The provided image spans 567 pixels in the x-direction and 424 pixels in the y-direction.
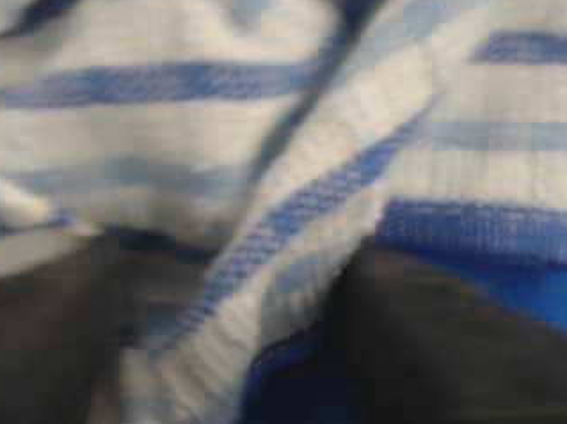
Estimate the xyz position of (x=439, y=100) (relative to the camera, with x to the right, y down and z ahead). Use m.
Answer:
(0.018, -0.013, 0.131)

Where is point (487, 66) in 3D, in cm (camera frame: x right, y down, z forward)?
(2.3, -1.7, 13.2)

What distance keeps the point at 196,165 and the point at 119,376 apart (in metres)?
0.030

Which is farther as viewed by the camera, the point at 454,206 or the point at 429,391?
the point at 454,206

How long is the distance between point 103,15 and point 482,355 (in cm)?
6.6

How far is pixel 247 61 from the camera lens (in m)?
0.126

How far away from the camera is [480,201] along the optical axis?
0.423ft

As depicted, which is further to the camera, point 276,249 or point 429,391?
point 276,249

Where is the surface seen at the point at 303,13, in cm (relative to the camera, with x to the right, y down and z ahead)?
(0.2, -2.3, 13.4)

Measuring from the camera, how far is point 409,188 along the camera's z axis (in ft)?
0.425

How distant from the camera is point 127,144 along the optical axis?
12.8 cm

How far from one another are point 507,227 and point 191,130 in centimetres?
3.7

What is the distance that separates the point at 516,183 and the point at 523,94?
10 millimetres

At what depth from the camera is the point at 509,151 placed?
5.12 inches

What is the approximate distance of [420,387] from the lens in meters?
0.087

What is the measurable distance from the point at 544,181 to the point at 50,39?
0.062m

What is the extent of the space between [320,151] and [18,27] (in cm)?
4.5

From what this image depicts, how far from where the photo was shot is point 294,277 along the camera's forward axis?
0.395 ft

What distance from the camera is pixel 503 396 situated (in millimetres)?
75

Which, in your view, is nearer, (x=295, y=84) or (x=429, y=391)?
(x=429, y=391)

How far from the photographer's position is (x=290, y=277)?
120 mm
